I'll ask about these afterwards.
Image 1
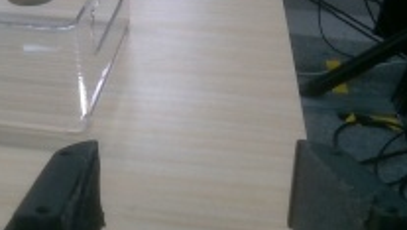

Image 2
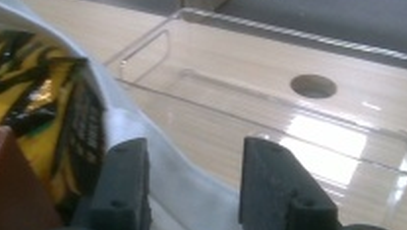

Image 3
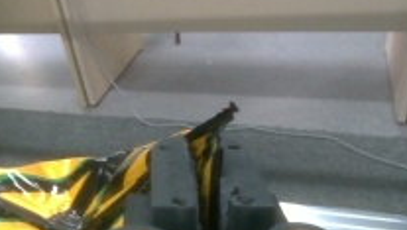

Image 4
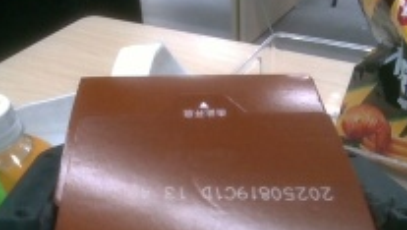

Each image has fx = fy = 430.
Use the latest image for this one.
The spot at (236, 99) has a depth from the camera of 9.6cm.
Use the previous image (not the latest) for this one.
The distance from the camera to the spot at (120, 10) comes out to 147.2cm.
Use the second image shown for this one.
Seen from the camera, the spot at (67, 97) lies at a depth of 17.3cm.
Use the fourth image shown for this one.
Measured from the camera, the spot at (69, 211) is 7.0cm away.
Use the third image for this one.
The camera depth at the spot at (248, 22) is 140.7cm.
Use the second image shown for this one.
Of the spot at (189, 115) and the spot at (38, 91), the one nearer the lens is the spot at (38, 91).
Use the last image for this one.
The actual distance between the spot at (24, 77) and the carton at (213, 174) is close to 55.1cm.
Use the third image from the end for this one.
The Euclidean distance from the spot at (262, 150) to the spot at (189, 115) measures 35.1cm.
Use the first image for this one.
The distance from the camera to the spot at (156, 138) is 28.3cm.
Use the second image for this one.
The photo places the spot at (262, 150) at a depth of 9.6cm.
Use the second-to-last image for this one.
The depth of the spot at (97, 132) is 160.8cm.
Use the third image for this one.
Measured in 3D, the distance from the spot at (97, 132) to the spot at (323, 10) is 88.9cm.
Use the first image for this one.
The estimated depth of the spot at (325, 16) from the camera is 180.8cm.
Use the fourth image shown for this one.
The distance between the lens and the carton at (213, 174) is 7.9cm.
